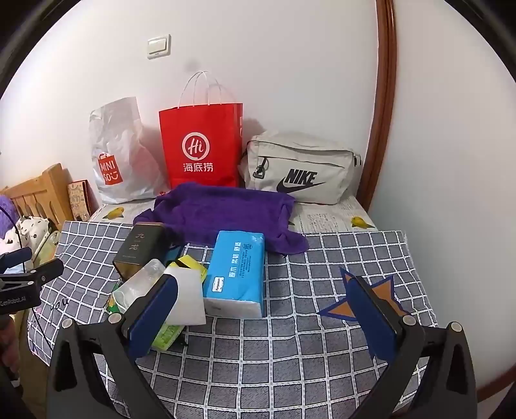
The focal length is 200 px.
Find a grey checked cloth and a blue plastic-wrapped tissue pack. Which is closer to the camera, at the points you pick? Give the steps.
Grey checked cloth: pixel (290, 355), depth ≈ 23.0 cm
Blue plastic-wrapped tissue pack: pixel (235, 274), depth ≈ 29.2 cm
Compare the depths: 23.0 < 29.2
Answer: grey checked cloth
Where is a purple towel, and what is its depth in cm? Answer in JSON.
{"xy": [223, 213], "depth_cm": 52.2}
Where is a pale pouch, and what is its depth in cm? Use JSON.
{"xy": [303, 168], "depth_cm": 54.8}
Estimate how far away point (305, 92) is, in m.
0.562
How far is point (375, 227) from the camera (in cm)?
51.3
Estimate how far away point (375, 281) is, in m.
0.350
